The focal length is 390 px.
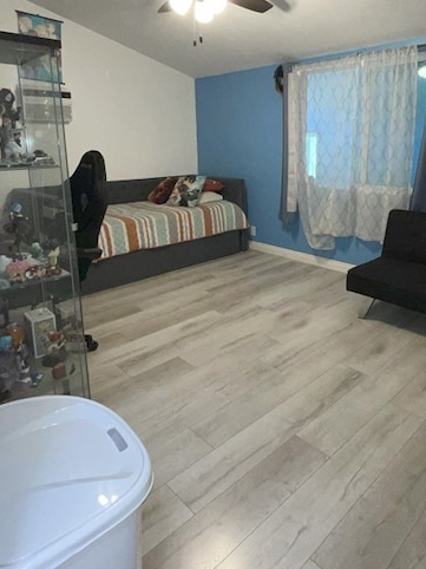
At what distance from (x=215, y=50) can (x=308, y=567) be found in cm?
404

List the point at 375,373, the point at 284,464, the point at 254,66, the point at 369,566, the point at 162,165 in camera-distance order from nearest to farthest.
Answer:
the point at 369,566
the point at 284,464
the point at 375,373
the point at 254,66
the point at 162,165

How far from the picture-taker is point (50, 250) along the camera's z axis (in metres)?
2.00

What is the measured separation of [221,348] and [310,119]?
2.42 m

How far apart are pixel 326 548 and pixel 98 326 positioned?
83.0 inches

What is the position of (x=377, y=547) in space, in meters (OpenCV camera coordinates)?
(0.58, 0.87, 1.43)

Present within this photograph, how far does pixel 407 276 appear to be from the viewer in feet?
8.62

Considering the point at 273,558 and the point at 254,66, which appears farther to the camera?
the point at 254,66

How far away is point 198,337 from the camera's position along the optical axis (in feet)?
9.19

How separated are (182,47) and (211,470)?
3851 millimetres

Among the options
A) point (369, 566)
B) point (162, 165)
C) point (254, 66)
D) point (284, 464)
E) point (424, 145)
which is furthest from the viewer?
point (162, 165)

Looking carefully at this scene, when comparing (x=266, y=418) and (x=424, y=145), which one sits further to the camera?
(x=424, y=145)

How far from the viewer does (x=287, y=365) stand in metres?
2.42

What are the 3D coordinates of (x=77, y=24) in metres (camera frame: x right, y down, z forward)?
(-1.38, -2.70, 3.78)

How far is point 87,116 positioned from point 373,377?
3.80m

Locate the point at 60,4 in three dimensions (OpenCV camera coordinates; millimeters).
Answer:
(-1403, -2622, 3398)

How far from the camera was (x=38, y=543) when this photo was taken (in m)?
0.81

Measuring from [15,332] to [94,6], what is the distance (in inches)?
118

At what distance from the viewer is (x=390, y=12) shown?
238cm

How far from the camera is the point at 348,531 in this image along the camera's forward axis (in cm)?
149

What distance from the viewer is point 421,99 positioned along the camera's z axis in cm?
277

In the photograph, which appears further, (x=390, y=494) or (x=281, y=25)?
(x=281, y=25)

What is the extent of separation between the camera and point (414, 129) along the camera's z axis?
2.85 meters
